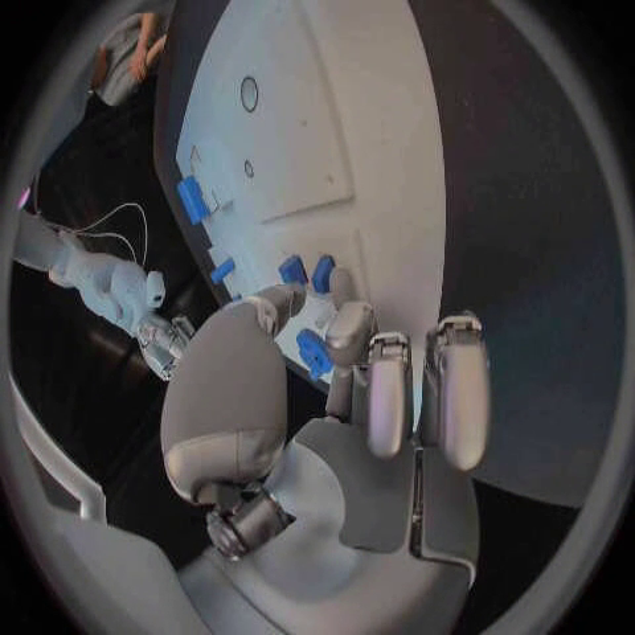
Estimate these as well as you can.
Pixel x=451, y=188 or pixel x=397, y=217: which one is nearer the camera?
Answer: pixel x=451, y=188
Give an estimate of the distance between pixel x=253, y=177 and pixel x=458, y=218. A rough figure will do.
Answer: 154 mm
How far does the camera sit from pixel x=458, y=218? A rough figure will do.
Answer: 70 mm
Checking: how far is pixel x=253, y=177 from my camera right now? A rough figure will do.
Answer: 133 mm
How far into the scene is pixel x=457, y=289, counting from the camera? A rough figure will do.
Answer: 89 mm
